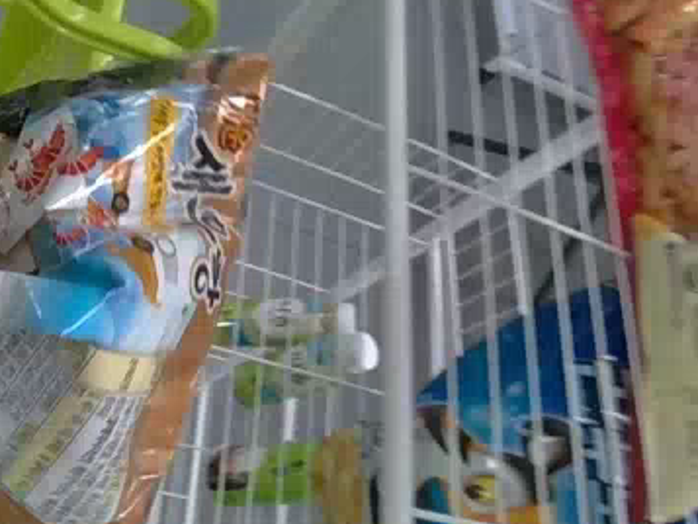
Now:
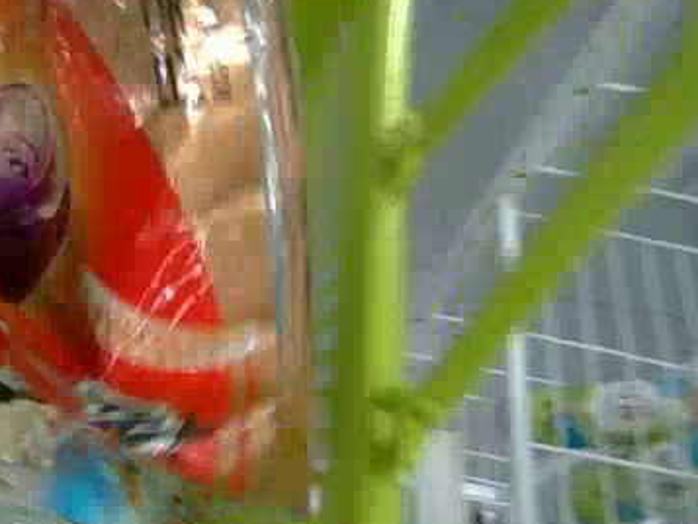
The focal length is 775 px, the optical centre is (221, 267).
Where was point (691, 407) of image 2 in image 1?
[322, 321]
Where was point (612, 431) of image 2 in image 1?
[270, 335]
